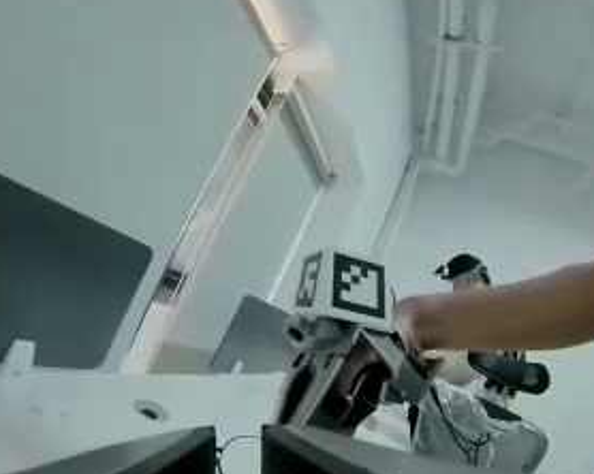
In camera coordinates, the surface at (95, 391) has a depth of 41.7cm.
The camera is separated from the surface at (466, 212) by 265.5cm.
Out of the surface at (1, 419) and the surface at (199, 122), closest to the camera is the surface at (1, 419).
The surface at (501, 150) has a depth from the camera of 275.8cm.
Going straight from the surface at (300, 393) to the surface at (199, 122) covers 76.0cm.
